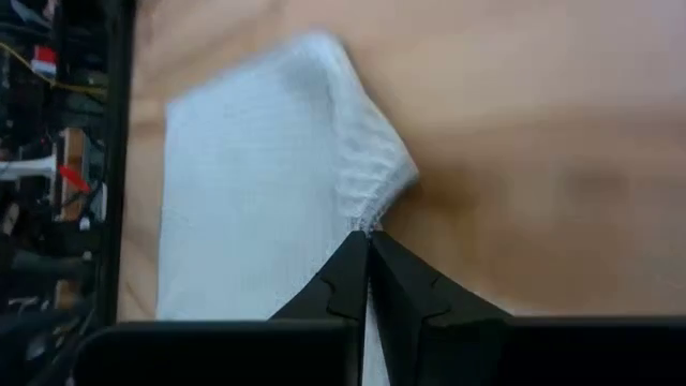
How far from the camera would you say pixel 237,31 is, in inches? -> around 10.1 in
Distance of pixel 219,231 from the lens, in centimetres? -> around 26.3 cm
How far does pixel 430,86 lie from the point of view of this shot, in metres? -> around 0.131 m
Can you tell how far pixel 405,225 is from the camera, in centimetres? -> around 13.7 cm
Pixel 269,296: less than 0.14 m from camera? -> no
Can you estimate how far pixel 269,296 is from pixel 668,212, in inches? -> around 7.2 in
